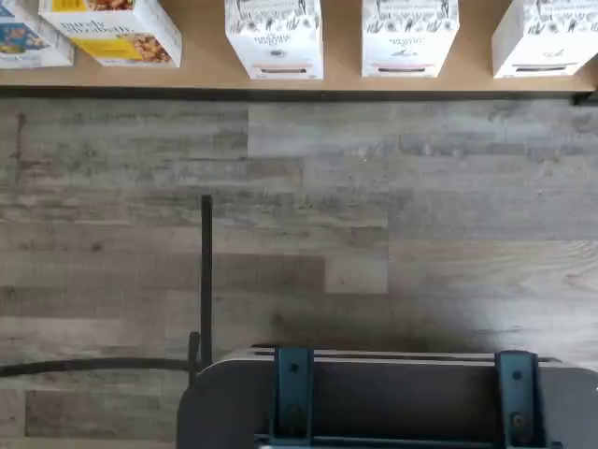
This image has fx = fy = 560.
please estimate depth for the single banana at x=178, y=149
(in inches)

Not in view

Estimate the distance between the camera and the spot at x=88, y=186. (in inches)

39.7 in

The spot at x=98, y=83 to the spot at x=21, y=34, how far (inches)?

5.6 in

